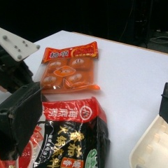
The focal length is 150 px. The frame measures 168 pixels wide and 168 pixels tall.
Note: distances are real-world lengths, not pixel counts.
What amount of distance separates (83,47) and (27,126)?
47.7 centimetres

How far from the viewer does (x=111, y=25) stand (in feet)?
5.113

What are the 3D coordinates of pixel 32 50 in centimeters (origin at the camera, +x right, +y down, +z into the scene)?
(-9.2, -5.9, 27.2)

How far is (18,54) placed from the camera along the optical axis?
0.246 metres

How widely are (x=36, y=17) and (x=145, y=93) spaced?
49.75 inches

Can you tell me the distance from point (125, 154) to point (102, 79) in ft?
0.671

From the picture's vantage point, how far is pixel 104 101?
0.337 meters

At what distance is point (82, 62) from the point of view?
438 millimetres

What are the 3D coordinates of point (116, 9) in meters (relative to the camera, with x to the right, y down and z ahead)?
(0.314, -0.718, 1.455)

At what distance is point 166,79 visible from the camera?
1.212 ft

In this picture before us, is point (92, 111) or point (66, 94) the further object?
point (66, 94)

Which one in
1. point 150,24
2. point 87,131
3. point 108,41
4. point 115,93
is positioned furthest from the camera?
point 150,24

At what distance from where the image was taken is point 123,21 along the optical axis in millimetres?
1554

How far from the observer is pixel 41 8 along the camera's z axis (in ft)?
4.324

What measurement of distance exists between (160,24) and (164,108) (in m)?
2.343

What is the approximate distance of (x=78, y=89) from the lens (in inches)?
13.79

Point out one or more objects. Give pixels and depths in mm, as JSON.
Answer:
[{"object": "white tray", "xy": [162, 147], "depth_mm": 236}]

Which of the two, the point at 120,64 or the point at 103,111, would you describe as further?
the point at 120,64
